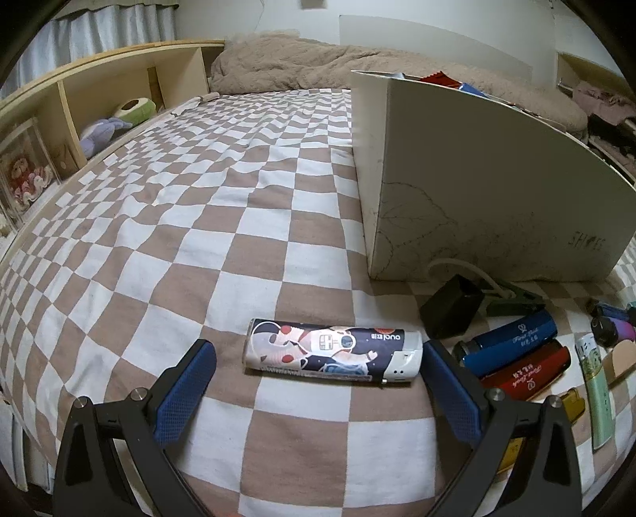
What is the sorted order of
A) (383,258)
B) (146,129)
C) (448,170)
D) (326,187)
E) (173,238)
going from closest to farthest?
(448,170), (383,258), (173,238), (326,187), (146,129)

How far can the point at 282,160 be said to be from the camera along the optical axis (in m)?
0.27

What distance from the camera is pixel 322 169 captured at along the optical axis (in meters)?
0.25

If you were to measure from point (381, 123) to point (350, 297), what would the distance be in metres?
0.09

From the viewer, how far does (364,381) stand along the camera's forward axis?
0.10m

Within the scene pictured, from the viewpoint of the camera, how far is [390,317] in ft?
0.40

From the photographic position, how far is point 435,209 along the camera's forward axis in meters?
0.11

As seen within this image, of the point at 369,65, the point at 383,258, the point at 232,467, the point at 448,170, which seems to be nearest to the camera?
the point at 232,467

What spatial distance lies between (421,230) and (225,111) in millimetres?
663

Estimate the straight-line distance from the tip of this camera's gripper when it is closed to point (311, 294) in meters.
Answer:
0.02

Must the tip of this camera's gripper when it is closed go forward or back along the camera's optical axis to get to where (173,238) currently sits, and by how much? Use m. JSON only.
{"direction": "forward", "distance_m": 0.032}

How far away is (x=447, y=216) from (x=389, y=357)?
0.243 ft

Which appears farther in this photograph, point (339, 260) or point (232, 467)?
point (339, 260)

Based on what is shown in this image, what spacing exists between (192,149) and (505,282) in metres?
0.44

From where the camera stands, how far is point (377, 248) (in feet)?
0.43

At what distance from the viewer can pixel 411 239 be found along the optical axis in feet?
0.40

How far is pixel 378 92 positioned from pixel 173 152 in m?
0.38

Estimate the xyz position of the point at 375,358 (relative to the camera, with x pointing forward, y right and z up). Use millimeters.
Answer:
(93, 25, -35)

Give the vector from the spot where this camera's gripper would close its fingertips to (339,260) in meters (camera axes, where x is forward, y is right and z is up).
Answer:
(0.023, 0.015, 0.042)

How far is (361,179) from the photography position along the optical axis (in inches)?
7.28

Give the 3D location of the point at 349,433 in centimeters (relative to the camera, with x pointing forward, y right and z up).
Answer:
(8.2, 1.3, -6.4)

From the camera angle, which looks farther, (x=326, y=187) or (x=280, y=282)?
(x=326, y=187)

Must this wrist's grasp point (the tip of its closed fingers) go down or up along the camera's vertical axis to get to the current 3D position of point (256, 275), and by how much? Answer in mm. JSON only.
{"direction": "up", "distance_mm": 33}

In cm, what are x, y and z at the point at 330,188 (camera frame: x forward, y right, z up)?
(22.0, 1.4, 7.9)

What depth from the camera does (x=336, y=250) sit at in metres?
0.16

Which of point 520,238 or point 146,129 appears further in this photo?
point 146,129

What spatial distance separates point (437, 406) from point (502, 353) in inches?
1.73
